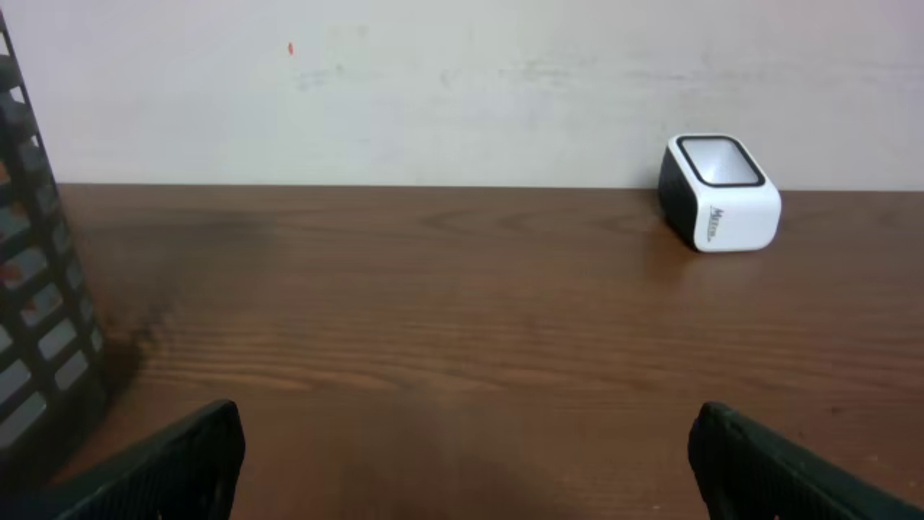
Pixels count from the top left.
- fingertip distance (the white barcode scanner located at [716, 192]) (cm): 44.3
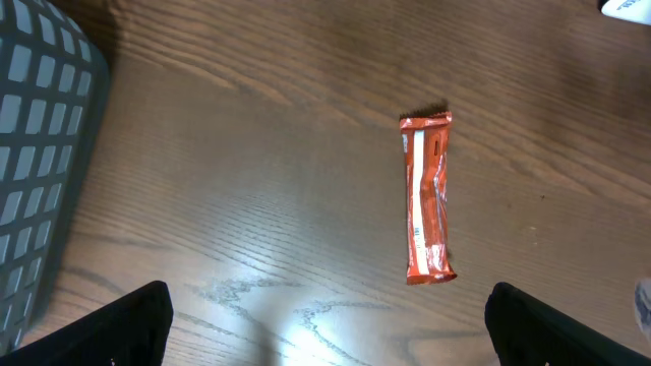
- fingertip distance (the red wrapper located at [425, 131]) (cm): 28.1
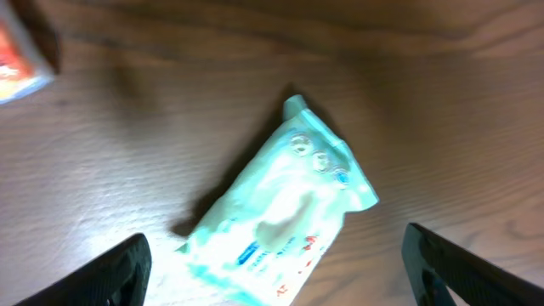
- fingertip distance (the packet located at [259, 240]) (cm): 6.5
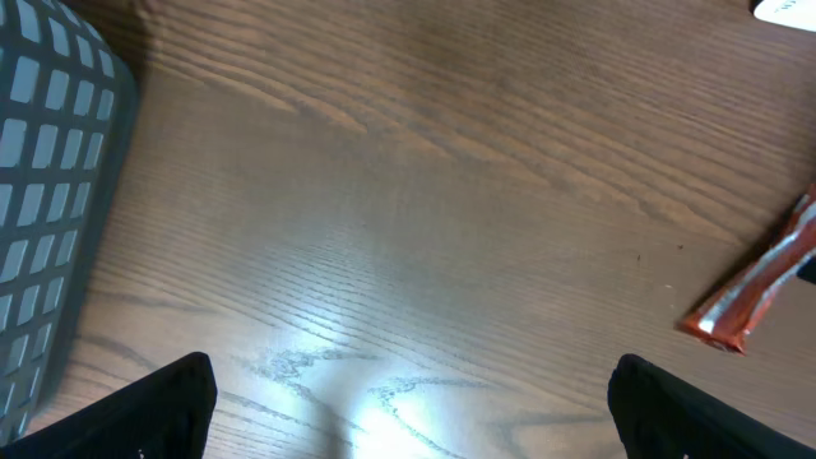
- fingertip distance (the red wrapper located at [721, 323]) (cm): 39.5
